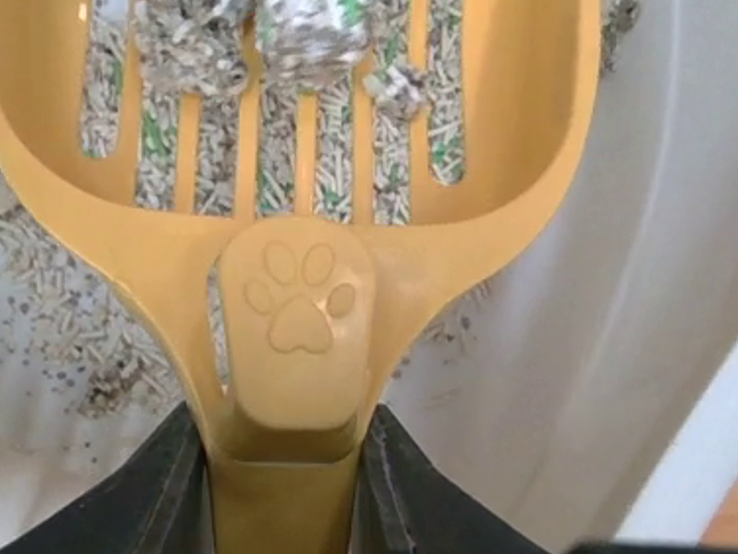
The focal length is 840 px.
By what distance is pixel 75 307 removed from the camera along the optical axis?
9.35 inches

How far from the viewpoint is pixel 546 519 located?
0.238 metres

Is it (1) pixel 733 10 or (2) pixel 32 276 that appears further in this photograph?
(1) pixel 733 10

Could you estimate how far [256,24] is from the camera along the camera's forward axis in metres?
0.156

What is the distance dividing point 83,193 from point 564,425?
170 mm

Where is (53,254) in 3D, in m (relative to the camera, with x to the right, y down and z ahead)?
(-0.092, -0.007, 0.237)

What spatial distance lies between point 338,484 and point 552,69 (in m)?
0.083

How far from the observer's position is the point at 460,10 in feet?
0.557

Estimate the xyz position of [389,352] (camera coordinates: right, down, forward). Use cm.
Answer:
(0.3, 1.1, 12.4)

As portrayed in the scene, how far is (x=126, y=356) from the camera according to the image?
0.239m

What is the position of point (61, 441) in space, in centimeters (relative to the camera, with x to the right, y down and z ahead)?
(-8.9, 4.7, 23.2)

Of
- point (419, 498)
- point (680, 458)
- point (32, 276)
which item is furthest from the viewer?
point (32, 276)

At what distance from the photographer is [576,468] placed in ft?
0.776

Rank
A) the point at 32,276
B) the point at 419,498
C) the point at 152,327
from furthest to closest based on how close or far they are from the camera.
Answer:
the point at 32,276, the point at 152,327, the point at 419,498

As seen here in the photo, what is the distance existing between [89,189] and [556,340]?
169 millimetres

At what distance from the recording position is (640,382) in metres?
0.227

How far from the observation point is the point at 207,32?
6.06 inches

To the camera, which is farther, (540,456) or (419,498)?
(540,456)

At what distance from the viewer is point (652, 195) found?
0.258 metres

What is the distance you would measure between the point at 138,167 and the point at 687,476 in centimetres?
11.6

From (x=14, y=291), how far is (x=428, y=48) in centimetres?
14.0

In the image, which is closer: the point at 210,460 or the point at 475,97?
the point at 210,460
